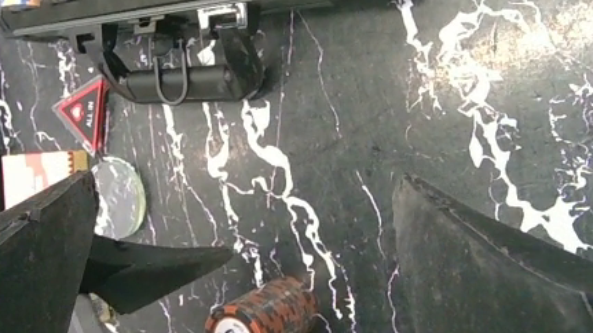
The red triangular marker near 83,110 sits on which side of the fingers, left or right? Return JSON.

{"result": "left"}

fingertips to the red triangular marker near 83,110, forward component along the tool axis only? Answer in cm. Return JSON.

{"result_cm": 21.2}

